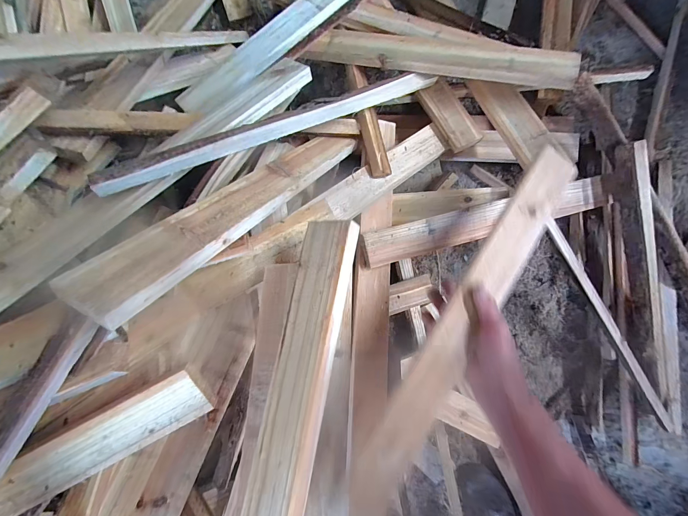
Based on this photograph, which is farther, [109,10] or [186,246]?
[109,10]

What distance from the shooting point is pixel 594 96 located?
1.458 ft

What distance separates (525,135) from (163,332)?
548mm

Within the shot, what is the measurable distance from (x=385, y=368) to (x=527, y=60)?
49.1cm

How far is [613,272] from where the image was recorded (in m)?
0.538

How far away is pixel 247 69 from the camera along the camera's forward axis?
47.1 cm

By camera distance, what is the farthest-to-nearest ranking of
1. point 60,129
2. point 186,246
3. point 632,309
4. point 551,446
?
point 632,309, point 60,129, point 551,446, point 186,246

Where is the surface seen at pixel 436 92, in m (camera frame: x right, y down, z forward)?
(0.153, -0.274, 0.489)

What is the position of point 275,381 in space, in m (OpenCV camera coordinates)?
(-0.060, 0.109, 0.261)

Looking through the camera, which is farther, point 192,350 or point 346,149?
point 346,149

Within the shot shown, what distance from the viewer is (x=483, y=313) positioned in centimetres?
33.0

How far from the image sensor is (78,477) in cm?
28.5

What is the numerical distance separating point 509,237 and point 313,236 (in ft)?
0.799

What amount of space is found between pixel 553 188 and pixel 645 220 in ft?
0.767

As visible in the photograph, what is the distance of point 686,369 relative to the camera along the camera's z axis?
550 millimetres

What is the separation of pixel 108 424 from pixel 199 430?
0.115 m

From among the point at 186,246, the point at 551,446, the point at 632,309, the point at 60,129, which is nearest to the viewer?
the point at 186,246

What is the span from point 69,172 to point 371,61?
17.93 inches

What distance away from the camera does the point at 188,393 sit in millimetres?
284

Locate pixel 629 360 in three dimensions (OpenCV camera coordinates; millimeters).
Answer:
(482, 173, 499)

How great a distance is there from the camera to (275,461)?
24.1 cm

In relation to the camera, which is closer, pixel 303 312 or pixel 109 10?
pixel 303 312

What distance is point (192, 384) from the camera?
284 millimetres
